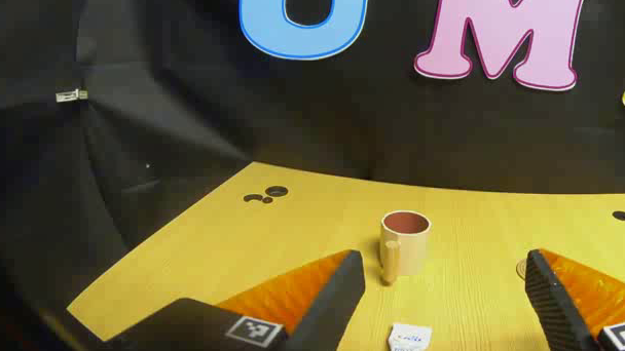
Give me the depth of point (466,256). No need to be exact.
That's 0.58 m.
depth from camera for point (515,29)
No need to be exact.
Somewhere near 0.53 m.
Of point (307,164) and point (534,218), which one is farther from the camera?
Point (307,164) lies farther out.
